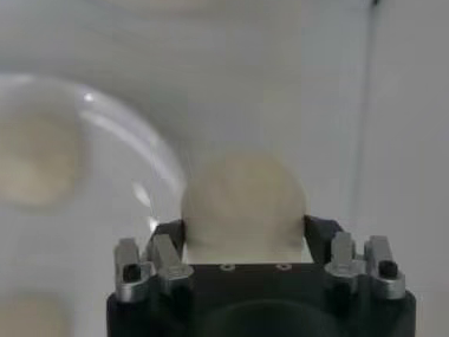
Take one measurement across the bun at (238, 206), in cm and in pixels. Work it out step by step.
Real size ≈ 7.1 cm
Endpoints: (182, 206), (305, 206)
Size in pixels = 305 - 182 = 123 px
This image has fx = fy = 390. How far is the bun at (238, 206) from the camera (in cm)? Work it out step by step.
Depth = focal length · real size / size in pixels = 390 · 7.1 / 123 = 22.5 cm
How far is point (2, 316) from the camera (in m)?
0.315
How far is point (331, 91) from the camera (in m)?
0.456
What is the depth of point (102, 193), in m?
0.350
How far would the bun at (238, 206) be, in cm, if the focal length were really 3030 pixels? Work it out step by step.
Depth = focal length · real size / size in pixels = 3030 · 7.1 / 123 = 174.9 cm
